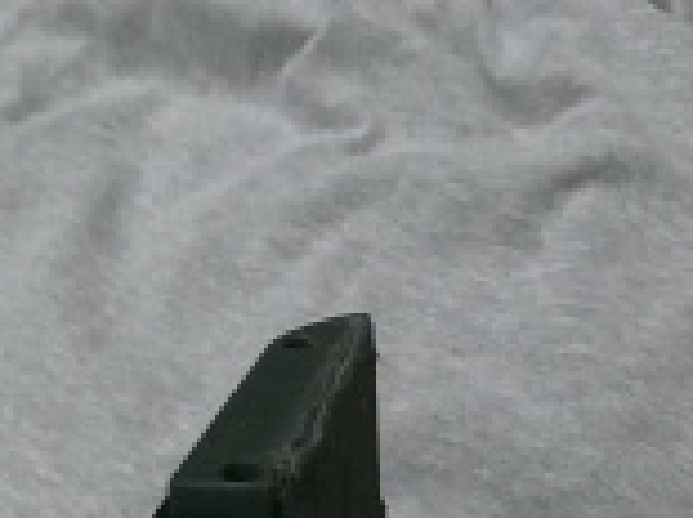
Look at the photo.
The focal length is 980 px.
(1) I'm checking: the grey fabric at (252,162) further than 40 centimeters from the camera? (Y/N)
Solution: N
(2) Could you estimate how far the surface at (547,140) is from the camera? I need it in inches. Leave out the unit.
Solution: 10
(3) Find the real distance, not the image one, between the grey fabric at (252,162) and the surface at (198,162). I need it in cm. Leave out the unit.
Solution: 2
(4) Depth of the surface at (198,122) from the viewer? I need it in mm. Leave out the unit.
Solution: 323
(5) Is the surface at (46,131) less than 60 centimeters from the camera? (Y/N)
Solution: Y
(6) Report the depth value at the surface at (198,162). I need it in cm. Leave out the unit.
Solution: 31
